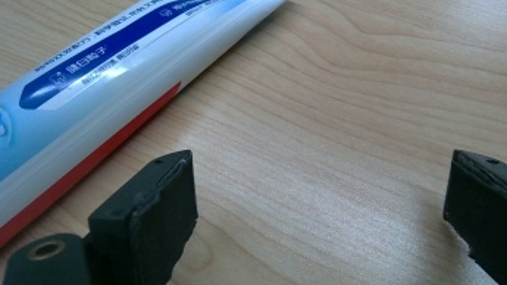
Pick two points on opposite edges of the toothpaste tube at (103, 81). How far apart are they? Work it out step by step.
True size ~ 3.8 cm
Endpoints: (71, 44), (140, 124)
Size in the image = sqrt((140 - 71)**2 + (124 - 44)**2) = 106 px
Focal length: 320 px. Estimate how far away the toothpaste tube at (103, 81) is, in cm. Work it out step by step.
Depth = focal length * true size / size in the image = 320 * 3.8 / 106 = 11.5 cm
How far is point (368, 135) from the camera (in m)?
0.125
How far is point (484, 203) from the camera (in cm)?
7.3
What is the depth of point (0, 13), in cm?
18.2
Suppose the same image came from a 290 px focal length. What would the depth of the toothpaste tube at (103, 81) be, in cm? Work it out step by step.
Depth = focal length * true size / size in the image = 290 * 3.8 / 106 = 10.4 cm
